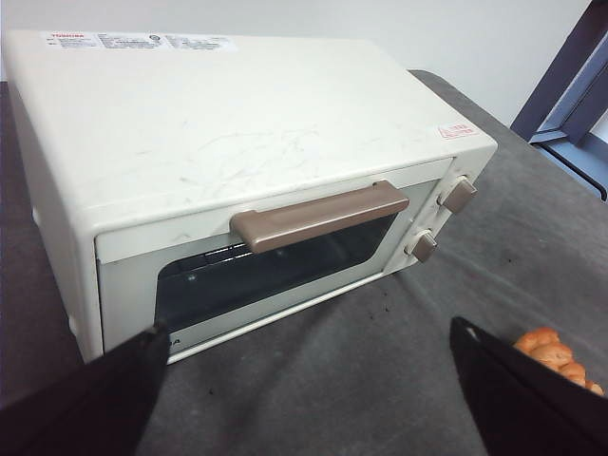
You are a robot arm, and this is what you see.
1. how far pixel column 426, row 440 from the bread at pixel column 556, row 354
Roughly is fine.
167 mm
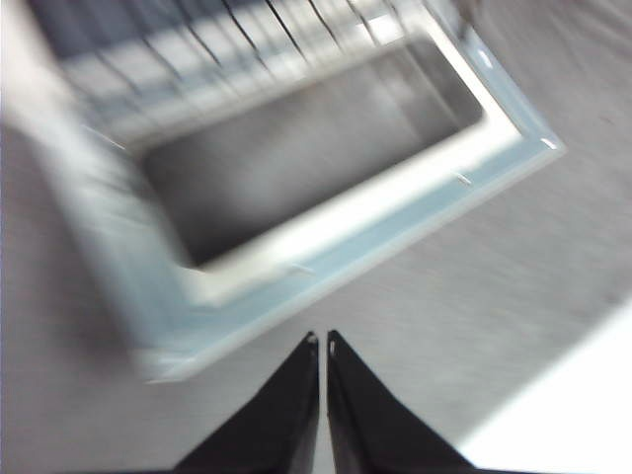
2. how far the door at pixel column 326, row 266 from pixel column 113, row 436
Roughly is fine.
144 mm
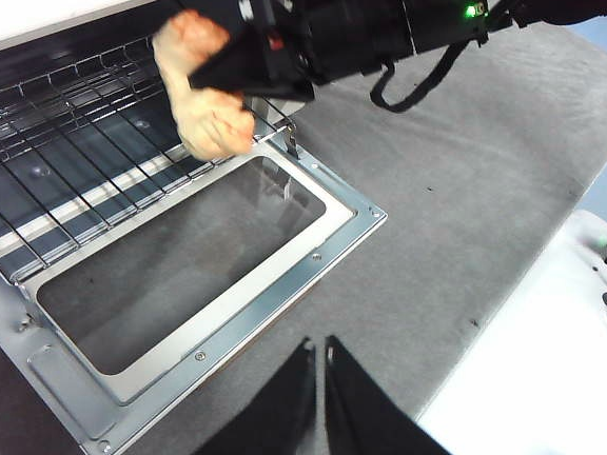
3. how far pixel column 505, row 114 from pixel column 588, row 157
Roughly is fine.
118 mm
